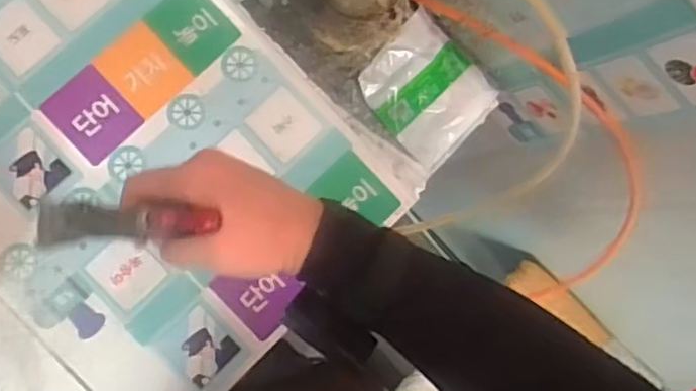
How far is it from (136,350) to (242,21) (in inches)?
14.65

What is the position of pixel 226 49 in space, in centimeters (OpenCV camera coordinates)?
(-13.5, -16.2, 72.8)

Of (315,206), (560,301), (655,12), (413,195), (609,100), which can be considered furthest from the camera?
(560,301)

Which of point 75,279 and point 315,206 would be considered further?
point 75,279

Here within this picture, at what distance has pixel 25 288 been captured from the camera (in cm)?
67.5

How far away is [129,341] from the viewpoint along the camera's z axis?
69.2cm

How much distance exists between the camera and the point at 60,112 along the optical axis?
694 mm

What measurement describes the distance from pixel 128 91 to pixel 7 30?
0.456 feet

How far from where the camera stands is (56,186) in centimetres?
69.0

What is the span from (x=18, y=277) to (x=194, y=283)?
0.587ft

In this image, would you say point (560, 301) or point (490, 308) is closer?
point (490, 308)

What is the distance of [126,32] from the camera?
0.708 m

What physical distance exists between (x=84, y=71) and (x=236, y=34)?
0.169 m

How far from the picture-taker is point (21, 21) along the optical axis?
685 mm

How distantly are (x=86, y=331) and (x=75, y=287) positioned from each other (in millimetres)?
47

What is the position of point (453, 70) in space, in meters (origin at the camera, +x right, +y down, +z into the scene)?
(0.123, -0.146, 0.785)

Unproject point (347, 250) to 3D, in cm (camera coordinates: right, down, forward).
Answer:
(-0.1, 3.6, 44.5)

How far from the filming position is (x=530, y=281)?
1.176 metres

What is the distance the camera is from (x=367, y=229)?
442 mm

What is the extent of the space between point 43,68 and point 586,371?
59.0cm

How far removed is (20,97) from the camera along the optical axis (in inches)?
26.96

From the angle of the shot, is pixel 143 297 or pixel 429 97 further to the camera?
pixel 429 97

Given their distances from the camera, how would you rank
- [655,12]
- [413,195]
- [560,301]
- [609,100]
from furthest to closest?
[560,301] > [413,195] > [609,100] > [655,12]
